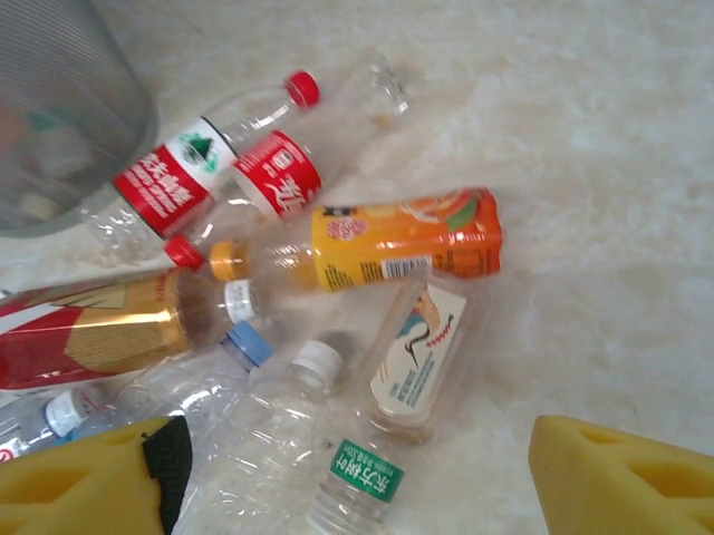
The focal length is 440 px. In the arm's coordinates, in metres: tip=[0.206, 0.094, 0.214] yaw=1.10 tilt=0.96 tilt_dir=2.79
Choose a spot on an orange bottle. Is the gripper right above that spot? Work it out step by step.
Orange bottle: pixel (391, 240)
Spot straight below the gripper: (412, 484)
Gap right in the image ≈ -0.001 m
Gap up in the image ≈ 0.142 m
Image right, in the arm's axes = (cos(yaw), sin(yaw)) = (cos(1.10), sin(1.10)) = (0.454, 0.891)
Image up, in the arm's axes = (-sin(yaw), cos(yaw)) = (-0.891, 0.454)
Move = gap right × image right + gap up × image up = -0.001 × (0.454, 0.891) + 0.142 × (-0.891, 0.454) = (-0.127, 0.064) m
Goal = tip + move = (0.206, 0.094) + (-0.127, 0.064) = (0.079, 0.158) m
Distance to move = √((-0.127)² + 0.064²) = 0.142 m
Lined up (within 0.02 m)? 0.142 ≥ 0.02, so no
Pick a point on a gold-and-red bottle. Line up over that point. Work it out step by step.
Gold-and-red bottle: pixel (89, 329)
Spot straight below the gripper: (412, 484)
Gap right in the image ≈ -0.196 m
Gap up in the image ≈ 0.089 m
Image right, in the arm's axes = (cos(yaw), sin(yaw)) = (cos(1.10), sin(1.10)) = (0.454, 0.891)
Image up, in the arm's axes = (-sin(yaw), cos(yaw)) = (-0.891, 0.454)
Move = gap right × image right + gap up × image up = -0.196 × (0.454, 0.891) + 0.089 × (-0.891, 0.454) = (-0.168, -0.134) m
Goal = tip + move = (0.206, 0.094) + (-0.168, -0.134) = (0.038, -0.040) m
Distance to move = √((-0.168)² + (-0.134)²) = 0.215 m
Lined up before moving (within 0.02 m)? 0.215 ≥ 0.02, so no
